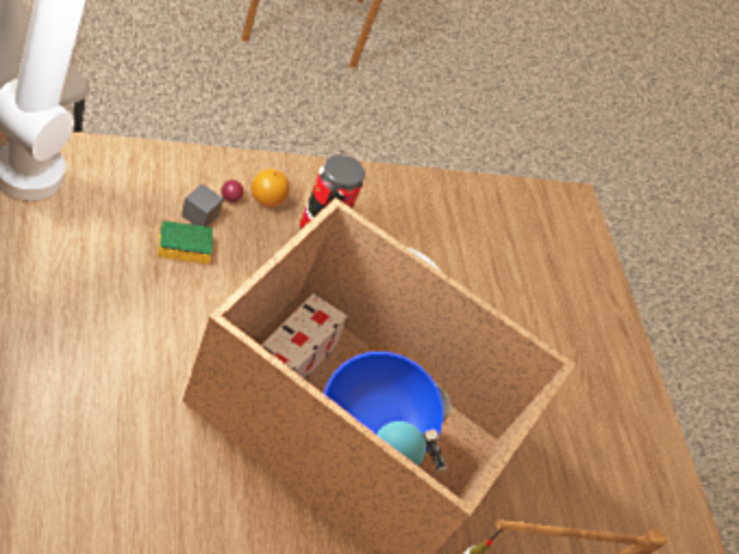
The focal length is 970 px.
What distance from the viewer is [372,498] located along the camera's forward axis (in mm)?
1274

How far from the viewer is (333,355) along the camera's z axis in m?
1.54

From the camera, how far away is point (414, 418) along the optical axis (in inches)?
54.49

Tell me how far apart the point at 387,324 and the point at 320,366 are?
0.12 meters

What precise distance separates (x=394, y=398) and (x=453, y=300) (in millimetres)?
161

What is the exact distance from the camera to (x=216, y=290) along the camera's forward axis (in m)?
1.55

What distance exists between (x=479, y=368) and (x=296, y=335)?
0.879 ft

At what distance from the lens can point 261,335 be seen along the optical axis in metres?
1.52

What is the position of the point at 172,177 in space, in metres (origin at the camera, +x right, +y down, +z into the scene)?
(-0.338, -0.174, 1.666)

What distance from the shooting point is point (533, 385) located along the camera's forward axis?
143.0cm

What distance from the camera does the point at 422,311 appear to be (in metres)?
1.46

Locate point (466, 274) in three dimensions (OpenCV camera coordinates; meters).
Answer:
(0.161, -0.002, 1.734)

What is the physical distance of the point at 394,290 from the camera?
1.47 meters
